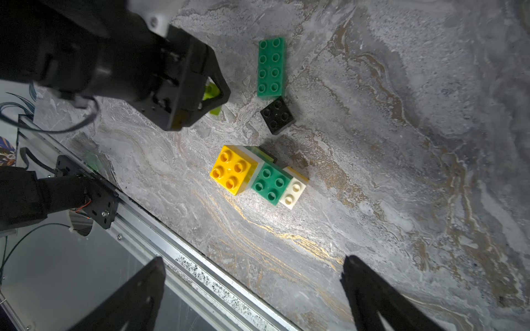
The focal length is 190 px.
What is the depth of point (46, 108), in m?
0.438
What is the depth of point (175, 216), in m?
0.313
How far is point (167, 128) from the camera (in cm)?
15.5
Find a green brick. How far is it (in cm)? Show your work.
Location: (271, 54)
Endpoints: (258, 67), (284, 68)
Size in pixels = sqrt((284 - 258)^2 + (68 - 67)^2) = 26 px
Physical size ≈ 3.3 cm
Depth = focal length * physical size / size in pixels = 190 * 3.3 / 26 = 24.1 cm
